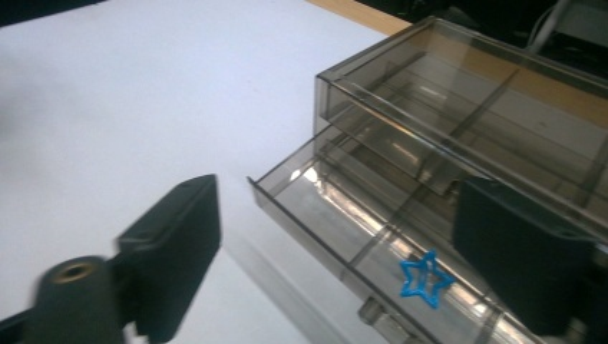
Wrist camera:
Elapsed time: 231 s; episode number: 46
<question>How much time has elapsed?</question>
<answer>The elapsed time is 231 s.</answer>
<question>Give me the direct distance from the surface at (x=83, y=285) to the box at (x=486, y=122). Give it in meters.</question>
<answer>0.239</answer>
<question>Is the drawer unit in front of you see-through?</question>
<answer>Yes, you can see through its smoky plastic.</answer>
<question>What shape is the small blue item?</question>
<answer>A five-pointed star outline</answer>
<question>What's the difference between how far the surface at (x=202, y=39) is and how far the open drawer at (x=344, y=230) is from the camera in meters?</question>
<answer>0.184</answer>
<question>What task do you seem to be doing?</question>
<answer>It looks like you are putting a small item into a drawer or taking it out.</answer>
